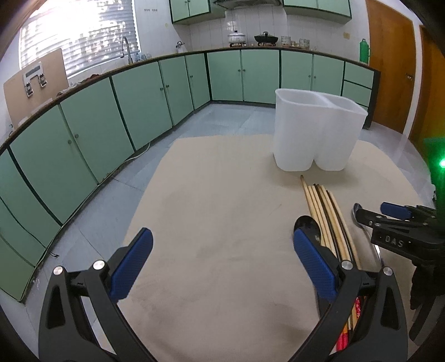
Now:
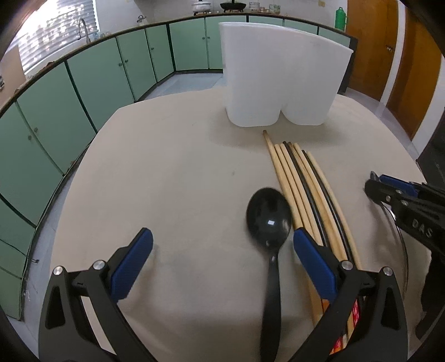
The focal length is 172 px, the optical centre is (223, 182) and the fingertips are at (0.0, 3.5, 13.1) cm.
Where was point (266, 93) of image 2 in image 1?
[305, 150]
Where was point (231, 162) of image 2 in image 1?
[279, 198]
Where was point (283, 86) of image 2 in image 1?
[317, 144]
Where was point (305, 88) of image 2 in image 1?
[332, 144]
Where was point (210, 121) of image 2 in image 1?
[260, 164]
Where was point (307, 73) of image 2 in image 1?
[334, 134]
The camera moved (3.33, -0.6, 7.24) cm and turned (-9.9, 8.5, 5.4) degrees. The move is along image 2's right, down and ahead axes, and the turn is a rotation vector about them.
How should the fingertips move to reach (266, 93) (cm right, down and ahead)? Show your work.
Same point in image 1: (305, 150)
Lens distortion: too large to triangulate
Depth ≈ 15.2 cm
Right of the camera ≈ 4.3 cm
Down from the camera ≈ -8.9 cm
From the fingertips = (right, down, depth) − fingertips = (4.3, -8.9, 15.2) − (0.0, 3.5, 13.1) = (4.3, -12.4, 2.1) cm
Between the fingers? no
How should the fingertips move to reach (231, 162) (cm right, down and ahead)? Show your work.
Same point in image 1: (279, 198)
Lens distortion: too large to triangulate
Depth ≈ 16.1 cm
Right of the camera = (x − centre x) × depth ÷ focal length = (231 − 223) × 16.1 ÷ 172 = 0.7 cm
Down from the camera = (y − centre y) × depth ÷ focal length = (162 − 182) × 16.1 ÷ 172 = -1.9 cm
From the fingertips = (right, down, depth) − fingertips = (0.7, -1.9, 16.1) − (0.0, 3.5, 13.1) = (0.7, -5.4, 3.0) cm
Between the fingers? no
